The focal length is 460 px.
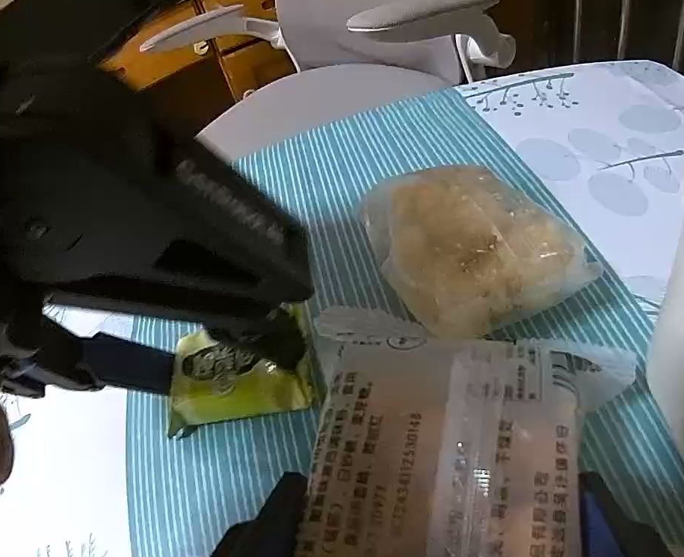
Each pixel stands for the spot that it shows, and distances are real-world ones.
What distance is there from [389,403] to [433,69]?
30.25 inches

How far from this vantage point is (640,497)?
0.110m

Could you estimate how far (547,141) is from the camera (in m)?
0.244

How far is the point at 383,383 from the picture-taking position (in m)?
0.120

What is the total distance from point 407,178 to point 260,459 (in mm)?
124

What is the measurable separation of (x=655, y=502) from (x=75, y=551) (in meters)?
0.238

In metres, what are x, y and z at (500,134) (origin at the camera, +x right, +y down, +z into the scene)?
(0.091, -0.091, 0.258)

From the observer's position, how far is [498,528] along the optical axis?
87mm

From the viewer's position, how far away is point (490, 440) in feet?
0.335

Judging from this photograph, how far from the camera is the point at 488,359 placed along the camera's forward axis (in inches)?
4.69

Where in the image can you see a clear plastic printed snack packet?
(430, 502)

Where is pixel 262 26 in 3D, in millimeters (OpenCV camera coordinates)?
(-192, -536, 862)

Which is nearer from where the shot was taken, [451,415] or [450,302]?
[451,415]

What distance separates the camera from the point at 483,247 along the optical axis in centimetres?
15.4

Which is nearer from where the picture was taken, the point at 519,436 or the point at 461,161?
the point at 519,436

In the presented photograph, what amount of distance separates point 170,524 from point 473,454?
0.416ft

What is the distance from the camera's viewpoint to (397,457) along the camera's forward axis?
10.4cm

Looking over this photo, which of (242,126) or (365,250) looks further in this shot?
(242,126)
